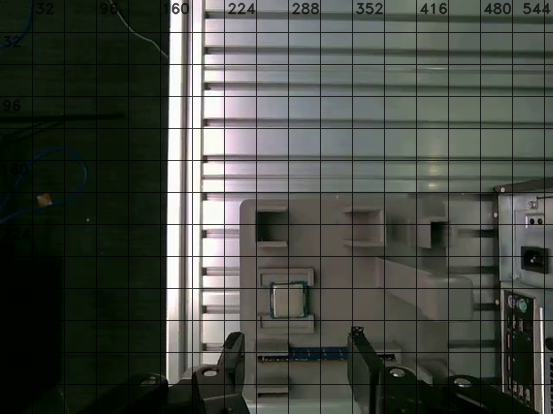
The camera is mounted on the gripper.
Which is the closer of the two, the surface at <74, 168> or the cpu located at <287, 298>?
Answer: the cpu located at <287, 298>
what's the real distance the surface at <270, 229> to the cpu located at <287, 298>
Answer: approx. 72 millimeters
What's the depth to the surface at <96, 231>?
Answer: approx. 1200 millimeters
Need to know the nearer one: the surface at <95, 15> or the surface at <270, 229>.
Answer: the surface at <270, 229>
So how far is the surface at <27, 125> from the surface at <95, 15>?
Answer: approx. 470 millimeters
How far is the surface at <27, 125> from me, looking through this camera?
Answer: approx. 1192 millimeters
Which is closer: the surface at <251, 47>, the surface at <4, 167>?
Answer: the surface at <251, 47>
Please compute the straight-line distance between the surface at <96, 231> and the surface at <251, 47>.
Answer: approx. 1059 millimeters
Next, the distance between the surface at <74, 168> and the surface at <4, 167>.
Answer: approx. 245 millimeters
